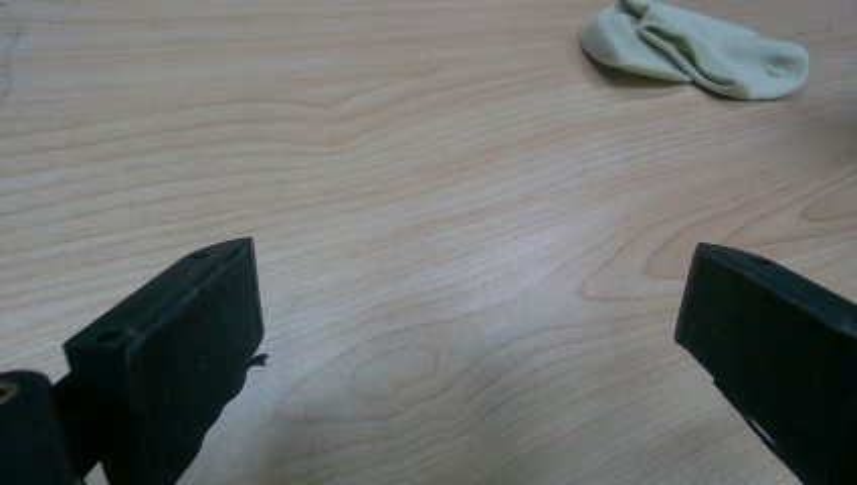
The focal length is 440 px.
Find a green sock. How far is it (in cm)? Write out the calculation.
Location: (647, 37)
Edge pixels: (588, 23), (805, 77)
Size in the image = sqrt((805 - 588)^2 + (77 - 23)^2) = 224 px
Real size: about 12.8 cm
Depth = focal length * real size / size in the image = 440 * 12.8 / 224 = 25.1 cm
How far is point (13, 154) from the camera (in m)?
0.15
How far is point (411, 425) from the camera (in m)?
0.11
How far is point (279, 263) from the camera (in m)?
0.14
